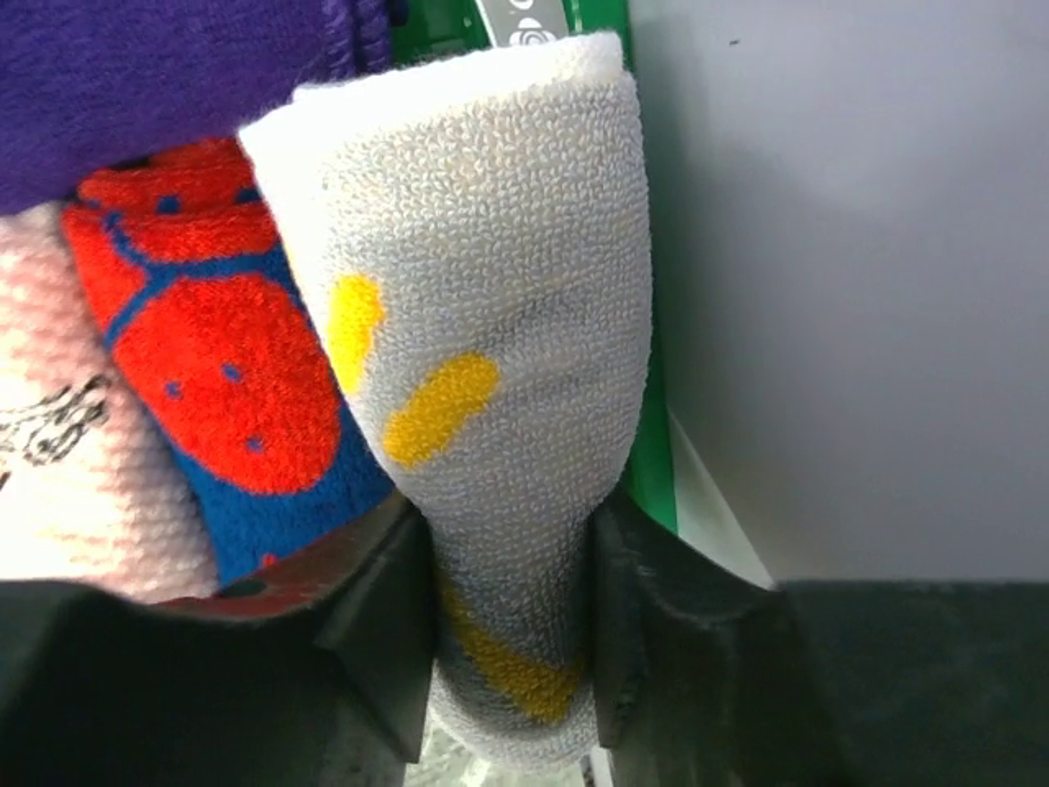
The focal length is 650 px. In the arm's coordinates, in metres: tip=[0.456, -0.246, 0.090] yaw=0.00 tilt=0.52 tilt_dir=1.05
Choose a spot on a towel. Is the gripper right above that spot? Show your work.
Towel: at (456, 200)
Where the gripper would land: (514, 470)
Error right in the image ≈ -0.015 m
Error up in the image ≈ 0.067 m
Image right, in the arm's axes = (cos(yaw), sin(yaw)) = (cos(0.00), sin(0.00)) = (1.000, 0.000)
Image up, in the arm's axes = (-sin(yaw), cos(yaw)) = (0.000, 1.000)
Move = error right * image right + error up * image up = -0.015 * (1.000, 0.000) + 0.067 * (0.000, 1.000) = (-0.015, 0.067) m
Target = tip + move = (0.456, -0.246) + (-0.015, 0.067) = (0.441, -0.179) m
Distance to move = sqrt((-0.015)^2 + 0.067^2) = 0.069 m
Lined up (within 0.02 m)? 0.069 >= 0.02, so no
